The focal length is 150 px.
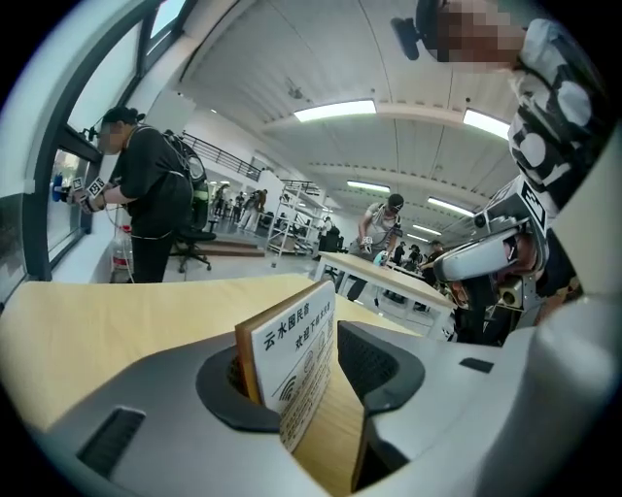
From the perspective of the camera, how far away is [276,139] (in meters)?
2.91

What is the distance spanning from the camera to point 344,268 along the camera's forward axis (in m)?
0.99

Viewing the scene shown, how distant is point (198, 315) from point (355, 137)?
322.7 centimetres

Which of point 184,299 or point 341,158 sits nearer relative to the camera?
point 184,299

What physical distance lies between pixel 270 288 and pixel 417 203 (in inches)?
204.97

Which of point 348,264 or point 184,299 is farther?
point 348,264

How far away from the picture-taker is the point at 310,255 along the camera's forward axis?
16.648ft

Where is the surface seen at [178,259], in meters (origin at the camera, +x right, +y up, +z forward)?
(-1.747, -0.102, 1.582)

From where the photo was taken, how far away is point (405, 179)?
9.270ft

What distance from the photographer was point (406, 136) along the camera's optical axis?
68.50 inches

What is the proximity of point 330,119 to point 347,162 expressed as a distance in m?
1.40

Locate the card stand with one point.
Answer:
(294,359)

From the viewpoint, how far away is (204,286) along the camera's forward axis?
0.21 m

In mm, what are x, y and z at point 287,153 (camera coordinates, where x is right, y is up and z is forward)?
(-582, 2592, 3428)

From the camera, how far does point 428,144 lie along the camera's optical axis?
166.0 cm

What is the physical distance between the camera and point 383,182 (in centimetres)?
345.5

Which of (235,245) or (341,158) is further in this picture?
(341,158)

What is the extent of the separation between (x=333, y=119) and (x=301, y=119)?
626 millimetres
